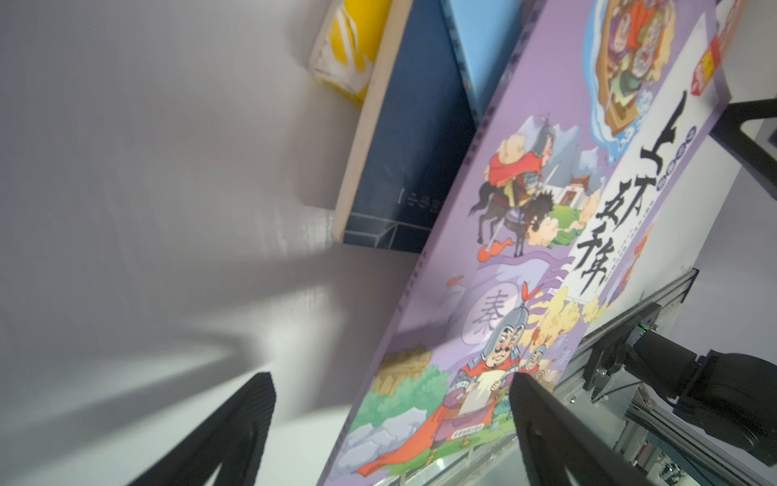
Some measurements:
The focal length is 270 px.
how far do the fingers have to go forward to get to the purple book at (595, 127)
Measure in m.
The purple book at (595, 127): 0.049m.
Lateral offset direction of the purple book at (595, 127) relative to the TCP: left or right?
Right for the purple book at (595, 127).
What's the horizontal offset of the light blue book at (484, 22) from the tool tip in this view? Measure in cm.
Something like 2.6cm right.
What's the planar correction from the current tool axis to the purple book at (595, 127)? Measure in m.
Go 0.080m right and 0.075m up.
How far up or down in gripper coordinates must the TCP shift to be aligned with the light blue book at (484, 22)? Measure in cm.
It's 10.3cm up in the gripper's frame.
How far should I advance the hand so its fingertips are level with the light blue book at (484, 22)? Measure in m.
The light blue book at (484, 22) is 0.028m ahead.
